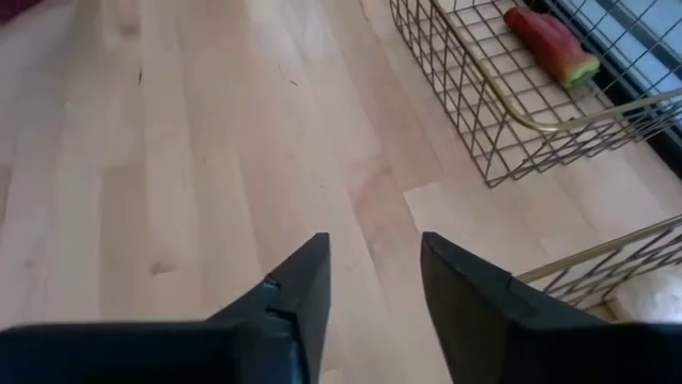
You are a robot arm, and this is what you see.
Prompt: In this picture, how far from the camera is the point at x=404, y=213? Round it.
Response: About 31 centimeters from the camera.

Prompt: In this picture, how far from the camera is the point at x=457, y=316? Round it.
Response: About 8 centimeters from the camera.

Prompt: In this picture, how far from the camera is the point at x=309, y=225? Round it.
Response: About 31 centimeters from the camera.

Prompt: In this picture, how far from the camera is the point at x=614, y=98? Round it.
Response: About 35 centimeters from the camera.

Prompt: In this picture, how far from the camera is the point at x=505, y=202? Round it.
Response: About 31 centimeters from the camera.

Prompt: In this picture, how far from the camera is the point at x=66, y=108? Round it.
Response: About 40 centimeters from the camera.

